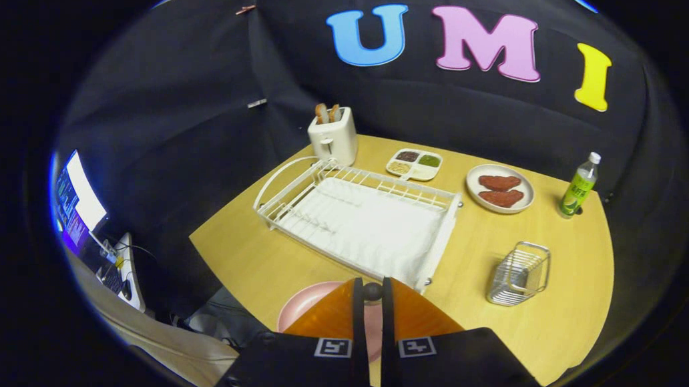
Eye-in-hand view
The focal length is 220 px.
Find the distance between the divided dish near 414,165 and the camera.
620 mm
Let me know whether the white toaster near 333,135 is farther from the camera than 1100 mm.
No
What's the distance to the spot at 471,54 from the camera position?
461 mm
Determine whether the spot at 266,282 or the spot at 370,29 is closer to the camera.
The spot at 266,282
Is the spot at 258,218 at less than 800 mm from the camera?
Yes
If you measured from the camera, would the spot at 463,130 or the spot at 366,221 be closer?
The spot at 366,221
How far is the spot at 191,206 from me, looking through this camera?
832 mm
